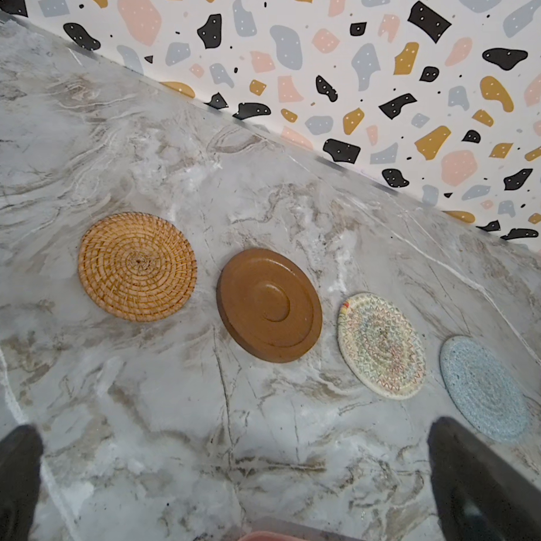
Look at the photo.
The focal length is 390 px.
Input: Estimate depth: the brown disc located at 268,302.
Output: Around 38.3 cm.
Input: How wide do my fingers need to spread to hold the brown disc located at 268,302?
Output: Around 10.8 cm.
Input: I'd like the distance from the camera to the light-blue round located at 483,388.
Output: Around 42.8 cm.
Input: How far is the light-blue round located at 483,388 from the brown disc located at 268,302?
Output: Around 26.0 cm.
